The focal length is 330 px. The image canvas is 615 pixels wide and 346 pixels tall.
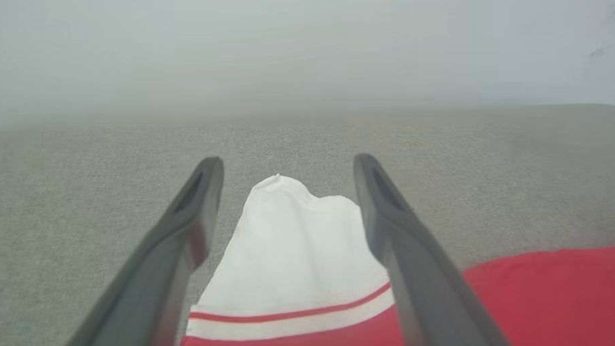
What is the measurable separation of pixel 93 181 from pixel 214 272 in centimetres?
15.3

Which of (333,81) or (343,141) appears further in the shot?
(333,81)

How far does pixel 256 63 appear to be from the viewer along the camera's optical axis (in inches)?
20.19

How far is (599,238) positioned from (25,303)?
0.466 m

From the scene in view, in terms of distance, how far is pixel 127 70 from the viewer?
48.0 centimetres

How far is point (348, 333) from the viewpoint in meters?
0.225

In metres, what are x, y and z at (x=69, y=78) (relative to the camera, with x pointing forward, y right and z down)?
(0.473, -0.359, -0.141)

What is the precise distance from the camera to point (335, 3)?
0.467 meters

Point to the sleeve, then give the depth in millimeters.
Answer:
(291, 251), 262 millimeters

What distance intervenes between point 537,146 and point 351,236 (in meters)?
0.289

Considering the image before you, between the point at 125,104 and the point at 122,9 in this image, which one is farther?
the point at 125,104

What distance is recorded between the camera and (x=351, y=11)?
1.579ft

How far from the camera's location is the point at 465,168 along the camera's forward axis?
14.05 inches

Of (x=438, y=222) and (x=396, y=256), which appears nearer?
(x=396, y=256)

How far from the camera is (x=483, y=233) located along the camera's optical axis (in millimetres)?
297

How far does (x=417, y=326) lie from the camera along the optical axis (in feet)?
0.208

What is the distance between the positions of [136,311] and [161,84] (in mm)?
517

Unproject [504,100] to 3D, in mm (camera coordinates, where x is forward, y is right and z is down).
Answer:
(681, 411, -151)
